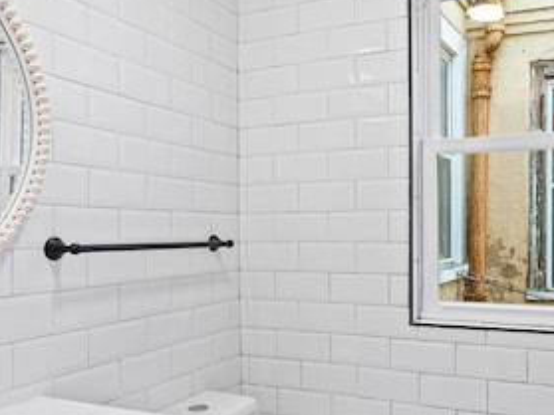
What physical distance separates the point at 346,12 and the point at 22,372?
5.26ft

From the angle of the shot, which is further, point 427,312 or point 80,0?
point 427,312

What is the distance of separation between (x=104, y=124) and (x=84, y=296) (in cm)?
49

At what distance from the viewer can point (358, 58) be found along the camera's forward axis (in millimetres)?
2359

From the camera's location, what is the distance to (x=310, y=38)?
95.9 inches

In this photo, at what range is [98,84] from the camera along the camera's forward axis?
1.85m

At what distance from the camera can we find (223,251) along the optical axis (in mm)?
2426

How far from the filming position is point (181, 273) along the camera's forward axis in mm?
2188

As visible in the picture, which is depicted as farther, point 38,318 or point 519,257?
point 519,257

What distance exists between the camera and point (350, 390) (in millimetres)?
2337

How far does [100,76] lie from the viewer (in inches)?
73.1

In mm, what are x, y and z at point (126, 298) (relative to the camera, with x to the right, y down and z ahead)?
(-446, 271, 1941)

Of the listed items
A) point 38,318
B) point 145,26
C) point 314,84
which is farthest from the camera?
point 314,84

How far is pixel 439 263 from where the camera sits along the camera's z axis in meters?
2.33

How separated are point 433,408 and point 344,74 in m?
1.19

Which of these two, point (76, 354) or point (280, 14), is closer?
point (76, 354)

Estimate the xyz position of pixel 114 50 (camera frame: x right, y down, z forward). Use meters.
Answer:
(-0.47, -0.45, 1.92)

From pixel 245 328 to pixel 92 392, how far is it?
815mm

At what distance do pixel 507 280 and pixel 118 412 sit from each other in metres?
1.44

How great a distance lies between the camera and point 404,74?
2.29 meters

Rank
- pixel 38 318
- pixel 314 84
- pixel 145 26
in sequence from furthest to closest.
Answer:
pixel 314 84
pixel 145 26
pixel 38 318

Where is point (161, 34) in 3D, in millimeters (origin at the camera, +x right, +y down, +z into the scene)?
(-371, -553, 2135)

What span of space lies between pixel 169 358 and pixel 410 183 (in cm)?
99
